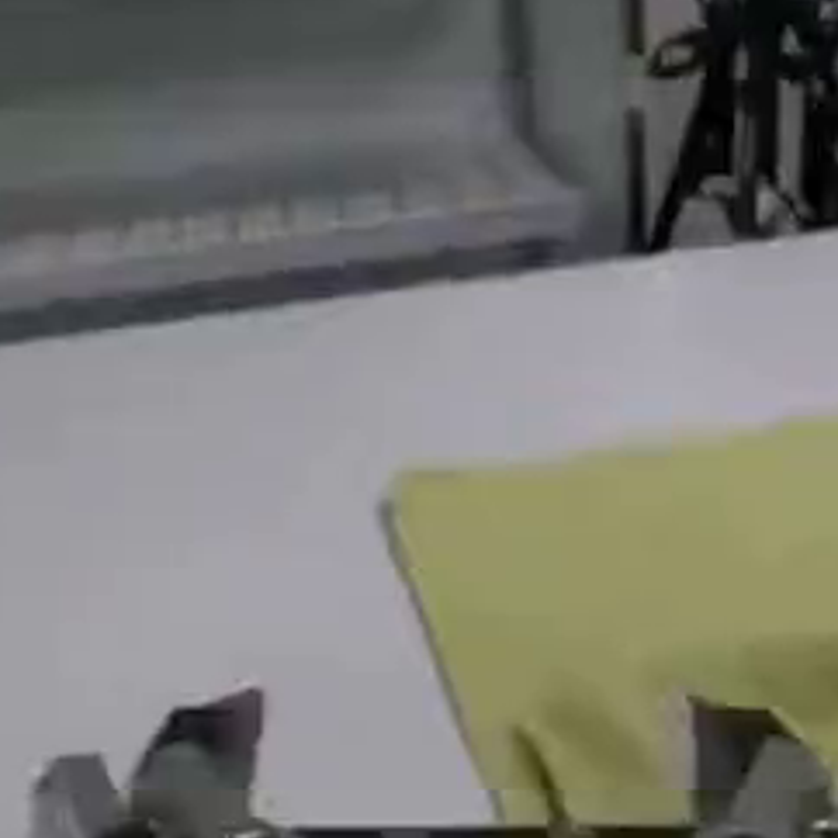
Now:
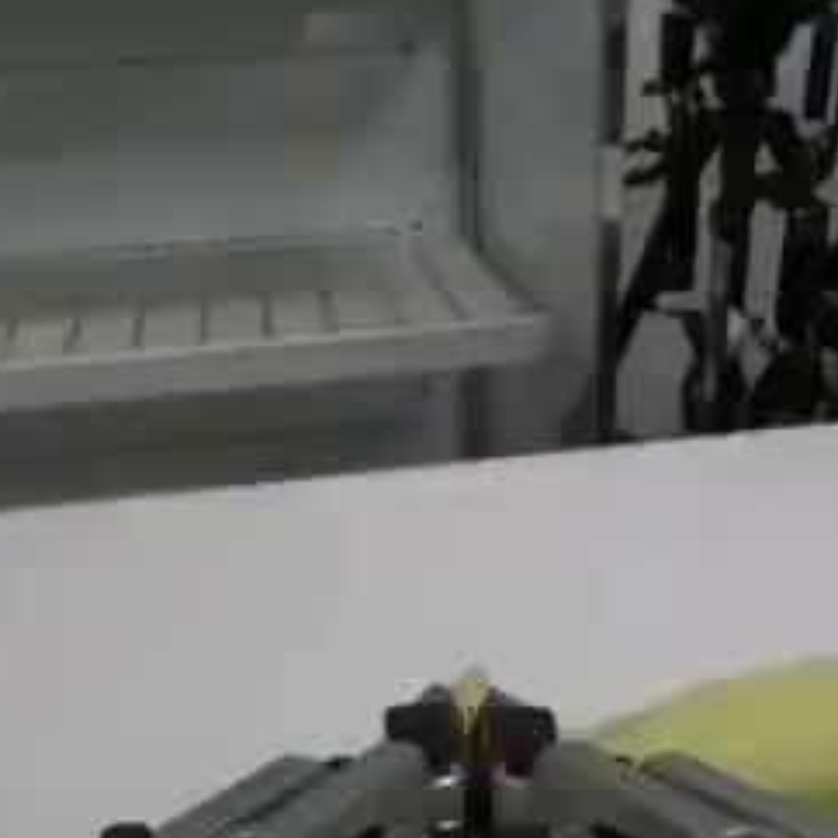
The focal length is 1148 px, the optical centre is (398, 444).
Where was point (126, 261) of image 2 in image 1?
[218, 172]
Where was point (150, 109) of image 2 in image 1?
[233, 34]
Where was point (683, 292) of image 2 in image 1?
[726, 174]
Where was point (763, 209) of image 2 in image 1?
[786, 87]
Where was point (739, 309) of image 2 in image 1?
[770, 182]
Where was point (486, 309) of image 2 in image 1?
[538, 189]
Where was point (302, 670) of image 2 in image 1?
[378, 400]
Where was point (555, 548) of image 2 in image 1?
[571, 325]
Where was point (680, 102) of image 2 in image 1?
out of view
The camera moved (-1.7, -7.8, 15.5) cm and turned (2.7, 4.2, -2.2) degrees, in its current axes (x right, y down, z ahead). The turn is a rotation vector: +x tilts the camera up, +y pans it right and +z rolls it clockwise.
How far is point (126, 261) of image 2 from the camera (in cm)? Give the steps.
In image 1: (218, 172)
Lens distortion: small
Without the rotation = (218, 172) rotated by (-2.7, -4.2, 2.2) degrees = (143, 217)
Parallax in y = 217 - 261 = -44 px
Pixels from centre = 217 - 444 = -227 px
Depth = (focal length × move down - pixels from centre × move ahead) / parallax = (1148 × (-7.8) - (-227) × 15.5) / (-44) = (-8954.4 - (-3518.5)) / (-44) = -5435.9 / (-44) = 123.5 cm
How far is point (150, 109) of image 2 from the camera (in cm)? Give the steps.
In image 1: (233, 34)
Lens distortion: small
Without the rotation = (233, 34) rotated by (-2.7, -4.2, 2.2) degrees = (164, 82)
Parallax in y = 82 - 109 = -27 px
Pixels from centre = 82 - 444 = -362 px
Depth = (focal length × move down - pixels from centre × move ahead) / parallax = (1148 × (-7.8) - (-362) × 15.5) / (-27) = (-8954.4 - (-5611)) / (-27) = -3343.4 / (-27) = 123.8 cm
